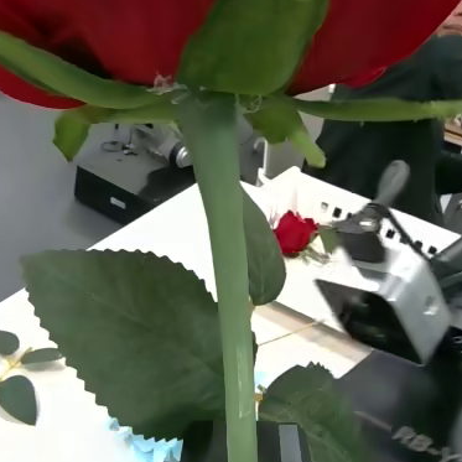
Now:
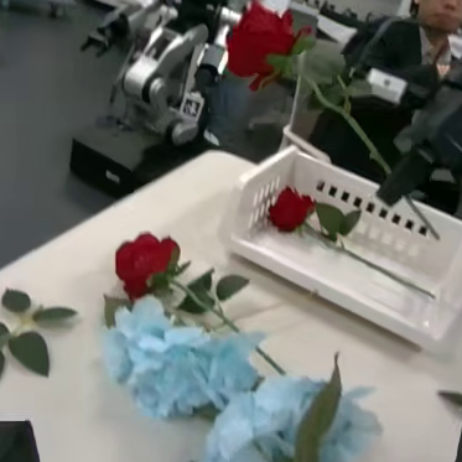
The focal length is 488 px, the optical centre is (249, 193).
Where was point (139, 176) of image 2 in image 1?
[144, 201]
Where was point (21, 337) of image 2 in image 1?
[8, 382]
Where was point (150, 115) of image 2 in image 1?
[153, 140]
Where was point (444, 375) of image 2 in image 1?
hidden
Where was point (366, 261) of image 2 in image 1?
hidden
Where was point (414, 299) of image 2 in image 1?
hidden
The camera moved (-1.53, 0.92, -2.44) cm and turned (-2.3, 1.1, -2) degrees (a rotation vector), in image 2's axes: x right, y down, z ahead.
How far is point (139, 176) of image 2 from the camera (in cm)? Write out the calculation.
In image 1: (144, 201)
Lens distortion: small
Corrected for the turn = (144, 201) rotated by (2.3, -1.1, 2) degrees = (134, 178)
Parallax in x = 134 - 139 = -5 px, too small to triangulate
Depth by eye ≈ 220.9 cm
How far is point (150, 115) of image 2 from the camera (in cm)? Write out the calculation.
In image 1: (153, 140)
Lens distortion: small
Corrected for the turn = (153, 140) rotated by (2.3, -1.1, 2) degrees = (145, 116)
Parallax in x = 145 - 150 = -5 px, too small to triangulate
Depth by eye ≈ 230.1 cm
